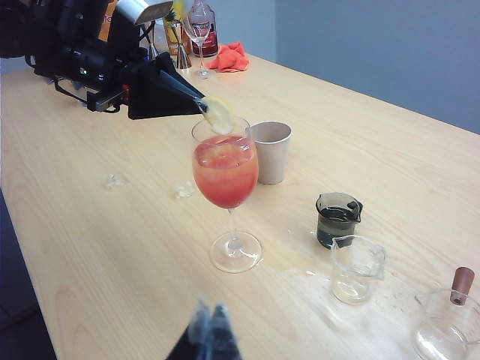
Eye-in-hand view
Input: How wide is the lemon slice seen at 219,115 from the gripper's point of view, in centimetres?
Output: 3.1cm.
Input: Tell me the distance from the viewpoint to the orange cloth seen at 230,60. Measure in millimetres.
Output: 1049mm.
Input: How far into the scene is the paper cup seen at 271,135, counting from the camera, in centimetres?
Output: 60.8cm.
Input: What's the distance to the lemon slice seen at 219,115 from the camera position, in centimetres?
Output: 38.7cm.
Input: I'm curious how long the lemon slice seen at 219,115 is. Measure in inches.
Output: 1.8in.
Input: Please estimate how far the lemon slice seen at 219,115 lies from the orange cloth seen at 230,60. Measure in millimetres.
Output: 724mm.
